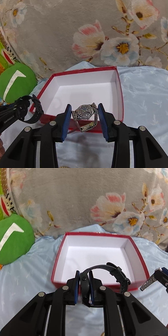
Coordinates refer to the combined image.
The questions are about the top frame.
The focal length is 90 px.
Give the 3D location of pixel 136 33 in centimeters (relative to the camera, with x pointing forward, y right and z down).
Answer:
(30.2, 24.3, -23.5)

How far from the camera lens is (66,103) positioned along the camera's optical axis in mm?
383

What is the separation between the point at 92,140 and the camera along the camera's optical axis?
0.228 metres

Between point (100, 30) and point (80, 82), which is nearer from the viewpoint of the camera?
point (100, 30)

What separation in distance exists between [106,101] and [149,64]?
361 millimetres

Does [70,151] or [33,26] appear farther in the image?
[33,26]

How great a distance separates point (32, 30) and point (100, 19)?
0.364 m

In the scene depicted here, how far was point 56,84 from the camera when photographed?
47.0 centimetres

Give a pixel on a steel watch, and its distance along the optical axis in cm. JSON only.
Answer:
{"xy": [83, 112], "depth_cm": 12.2}

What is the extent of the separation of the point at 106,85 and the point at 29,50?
506 mm

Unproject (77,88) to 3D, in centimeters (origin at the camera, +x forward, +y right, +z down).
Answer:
(44.5, -3.3, 2.3)

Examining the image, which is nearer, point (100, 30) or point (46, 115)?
point (46, 115)

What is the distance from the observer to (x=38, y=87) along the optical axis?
56.2 centimetres

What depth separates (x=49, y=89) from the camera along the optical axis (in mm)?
409

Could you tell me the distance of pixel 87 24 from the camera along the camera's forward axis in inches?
12.51

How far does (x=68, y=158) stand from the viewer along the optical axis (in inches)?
7.46

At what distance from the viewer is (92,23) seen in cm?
31.1

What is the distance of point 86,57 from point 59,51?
0.155m
